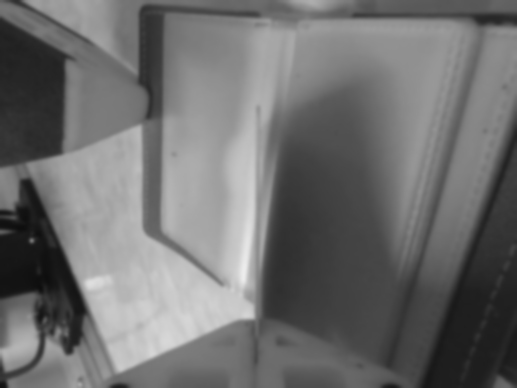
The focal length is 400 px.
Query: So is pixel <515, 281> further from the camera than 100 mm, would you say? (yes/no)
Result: No.
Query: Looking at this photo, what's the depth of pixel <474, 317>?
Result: Roughly 80 mm.
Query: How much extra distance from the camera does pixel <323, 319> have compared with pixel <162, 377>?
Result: Around 36 mm, I think.
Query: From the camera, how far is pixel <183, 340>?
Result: Its depth is about 206 mm.
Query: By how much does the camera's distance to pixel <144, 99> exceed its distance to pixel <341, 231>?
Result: Something like 68 mm.
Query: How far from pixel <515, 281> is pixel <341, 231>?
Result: I get 37 mm.
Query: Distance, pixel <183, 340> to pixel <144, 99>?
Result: Looks like 122 mm.
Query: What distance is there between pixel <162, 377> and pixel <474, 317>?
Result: Around 61 mm.
